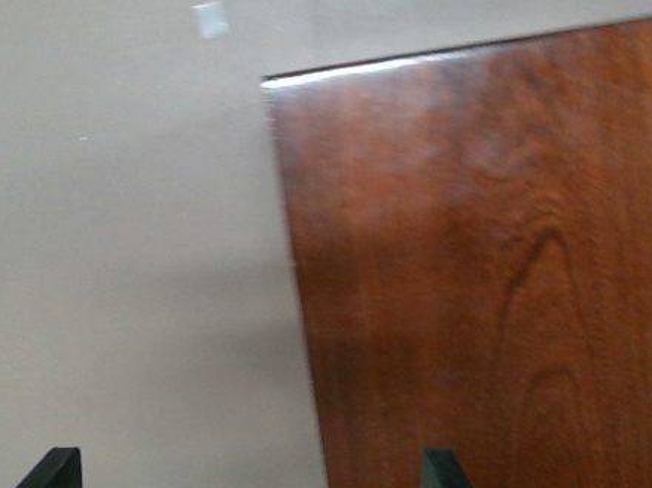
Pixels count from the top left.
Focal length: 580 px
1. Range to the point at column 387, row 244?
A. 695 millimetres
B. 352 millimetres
B.
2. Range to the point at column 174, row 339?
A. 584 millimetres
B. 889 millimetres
A.
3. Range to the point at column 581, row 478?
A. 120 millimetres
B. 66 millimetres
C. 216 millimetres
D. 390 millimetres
D.
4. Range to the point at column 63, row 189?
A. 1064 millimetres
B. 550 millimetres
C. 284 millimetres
B.
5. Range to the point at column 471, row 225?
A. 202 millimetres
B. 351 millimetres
B.
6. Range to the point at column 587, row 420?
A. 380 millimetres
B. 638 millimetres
A.
